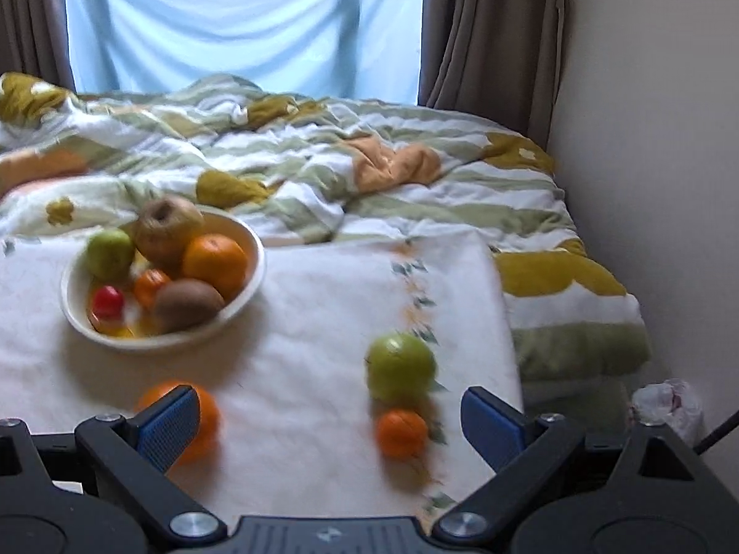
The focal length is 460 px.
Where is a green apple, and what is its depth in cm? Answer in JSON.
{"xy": [401, 367], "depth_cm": 31.7}
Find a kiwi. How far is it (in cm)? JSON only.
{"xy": [185, 303], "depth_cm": 35.1}
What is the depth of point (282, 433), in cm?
32.1
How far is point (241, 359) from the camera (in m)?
0.370
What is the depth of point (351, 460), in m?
0.305
